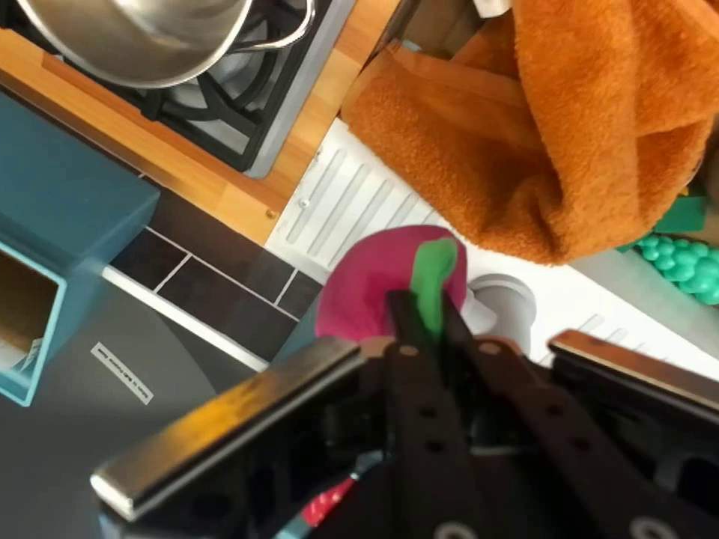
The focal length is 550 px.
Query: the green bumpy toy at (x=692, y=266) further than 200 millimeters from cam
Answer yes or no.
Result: yes
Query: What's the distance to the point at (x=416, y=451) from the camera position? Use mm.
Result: 87 millimeters
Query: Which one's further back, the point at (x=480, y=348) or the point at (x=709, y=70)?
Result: the point at (x=709, y=70)
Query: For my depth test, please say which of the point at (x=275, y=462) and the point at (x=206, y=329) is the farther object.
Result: the point at (x=206, y=329)
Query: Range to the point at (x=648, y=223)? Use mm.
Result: 289 millimeters
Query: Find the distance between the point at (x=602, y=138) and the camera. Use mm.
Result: 260 millimeters
